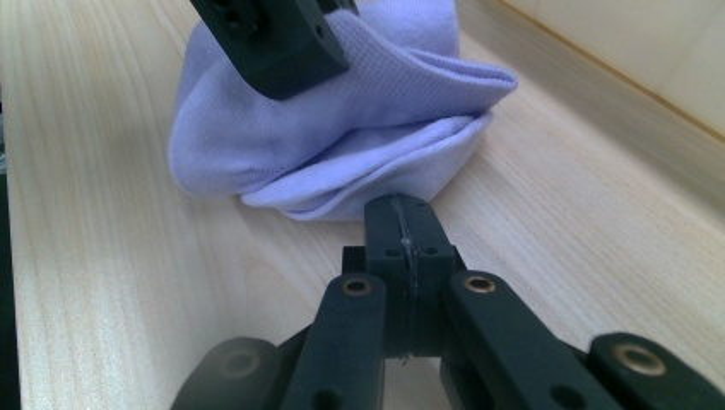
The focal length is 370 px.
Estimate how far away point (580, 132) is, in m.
0.128
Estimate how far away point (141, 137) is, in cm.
15.1
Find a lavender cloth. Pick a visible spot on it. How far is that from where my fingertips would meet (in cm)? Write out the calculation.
Where the fingertips would meet: pixel (391, 226), depth ≈ 11.2 cm
Lavender cloth: pixel (368, 137), depth ≈ 10.3 cm
Ahead = object depth − fingertip depth = 10.3 − 11.2 = -0.9 cm
Right of the fingertips ≈ -0.7 cm
Down from the fingertips ≈ -2.5 cm
Distance = √(ahead² + right² + down²) = √((-0.9)² + (-0.7)² + (-2.5)²) = 2.7 cm
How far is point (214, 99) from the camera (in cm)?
9.5
